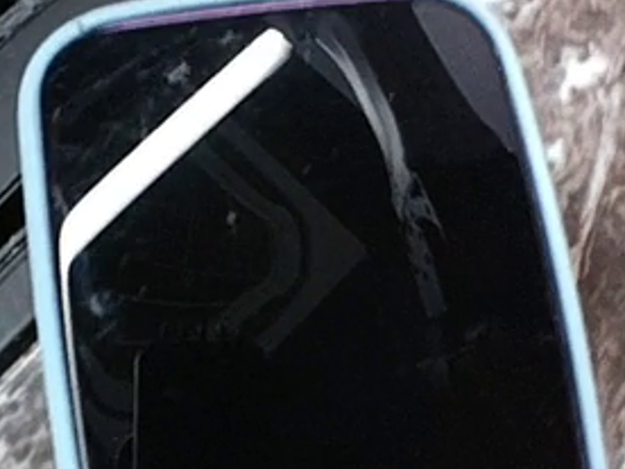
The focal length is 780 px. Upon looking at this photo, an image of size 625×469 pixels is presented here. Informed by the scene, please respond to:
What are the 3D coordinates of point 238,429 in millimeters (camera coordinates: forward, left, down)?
(103, 10, 26)

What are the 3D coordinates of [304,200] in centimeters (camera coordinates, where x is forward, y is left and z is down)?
(11.0, 0.1, -0.5)

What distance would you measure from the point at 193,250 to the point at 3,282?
31 millimetres

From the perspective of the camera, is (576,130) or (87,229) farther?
(576,130)

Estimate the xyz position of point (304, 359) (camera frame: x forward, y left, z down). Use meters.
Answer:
(0.106, 0.001, 0.017)

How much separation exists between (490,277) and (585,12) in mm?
55

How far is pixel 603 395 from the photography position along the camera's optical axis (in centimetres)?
11.7

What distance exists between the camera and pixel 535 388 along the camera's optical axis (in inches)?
4.28

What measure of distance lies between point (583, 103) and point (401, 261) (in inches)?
1.81

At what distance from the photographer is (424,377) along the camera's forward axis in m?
0.107

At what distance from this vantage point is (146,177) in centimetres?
10.6

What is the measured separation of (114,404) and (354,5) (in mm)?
68

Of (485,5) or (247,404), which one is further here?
(485,5)

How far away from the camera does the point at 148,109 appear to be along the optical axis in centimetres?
10.8

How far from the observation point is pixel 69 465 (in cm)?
9.7

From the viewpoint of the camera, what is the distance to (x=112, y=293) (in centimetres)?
10.3

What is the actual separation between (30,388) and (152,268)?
0.027m

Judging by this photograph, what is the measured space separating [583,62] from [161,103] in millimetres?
73

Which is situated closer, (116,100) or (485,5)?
(116,100)

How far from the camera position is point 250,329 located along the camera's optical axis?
4.16 inches

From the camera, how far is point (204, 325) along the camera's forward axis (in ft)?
0.343
